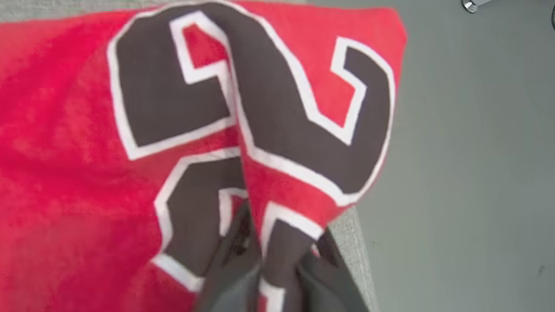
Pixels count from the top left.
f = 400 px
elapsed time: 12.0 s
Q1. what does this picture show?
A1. a close-up of a gripper at a piece of red fabric with dark, white-edged markings, lying on a grey surface.

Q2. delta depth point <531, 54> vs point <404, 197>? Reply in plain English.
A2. Depth difference is 26.7 cm.

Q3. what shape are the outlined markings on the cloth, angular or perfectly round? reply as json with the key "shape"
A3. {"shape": "angular"}

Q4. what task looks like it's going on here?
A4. handling or folding fabric

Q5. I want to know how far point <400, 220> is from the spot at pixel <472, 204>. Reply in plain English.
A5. 20.8 cm or so.

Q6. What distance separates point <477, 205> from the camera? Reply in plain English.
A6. Depth: 88.0 cm.

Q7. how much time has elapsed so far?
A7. 12.0 s have elapsed so far.

